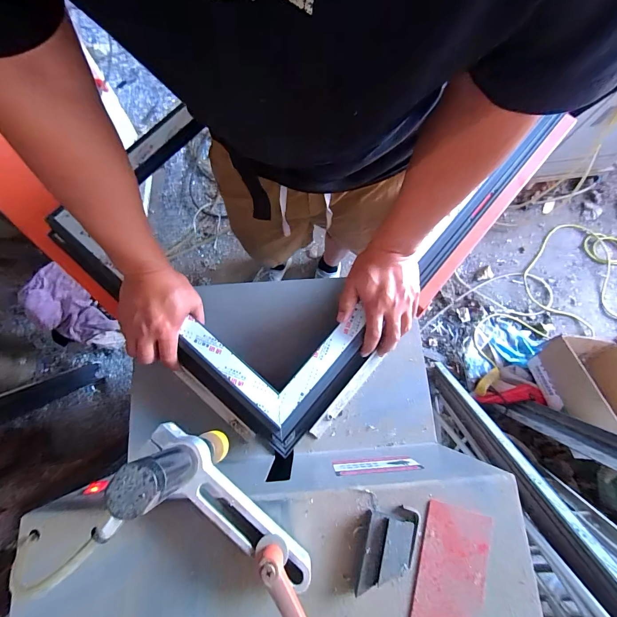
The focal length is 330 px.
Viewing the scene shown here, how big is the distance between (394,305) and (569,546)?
0.661 metres

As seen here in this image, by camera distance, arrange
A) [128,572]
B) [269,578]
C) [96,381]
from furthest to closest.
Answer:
[96,381] → [128,572] → [269,578]

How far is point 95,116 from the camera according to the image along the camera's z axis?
34.1cm

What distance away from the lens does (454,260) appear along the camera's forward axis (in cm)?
61.5

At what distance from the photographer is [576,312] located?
138.2 cm

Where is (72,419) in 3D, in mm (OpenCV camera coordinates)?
(-922, 434, 1283)

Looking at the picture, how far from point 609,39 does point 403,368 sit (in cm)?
45.4

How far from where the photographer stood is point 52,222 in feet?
1.853

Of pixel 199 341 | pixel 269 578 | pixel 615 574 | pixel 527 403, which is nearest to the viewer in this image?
pixel 269 578

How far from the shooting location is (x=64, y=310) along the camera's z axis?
1041mm

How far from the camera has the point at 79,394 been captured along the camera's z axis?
130.1 cm

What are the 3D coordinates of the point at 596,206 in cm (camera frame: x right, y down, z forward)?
(132.3, -47.0, 151.3)

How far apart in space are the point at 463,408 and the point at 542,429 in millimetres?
261

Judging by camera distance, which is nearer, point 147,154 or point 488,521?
point 488,521

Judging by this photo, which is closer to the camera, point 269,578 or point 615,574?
point 269,578

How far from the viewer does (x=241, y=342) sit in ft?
1.957

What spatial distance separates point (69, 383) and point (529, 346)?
5.869ft

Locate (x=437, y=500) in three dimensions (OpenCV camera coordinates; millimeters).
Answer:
(130, 195, 334)

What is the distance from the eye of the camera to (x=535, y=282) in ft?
4.699

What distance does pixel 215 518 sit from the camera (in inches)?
12.18

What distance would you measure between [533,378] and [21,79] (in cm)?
153.1

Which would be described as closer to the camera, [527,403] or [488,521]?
[488,521]

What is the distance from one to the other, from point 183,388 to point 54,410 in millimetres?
1135
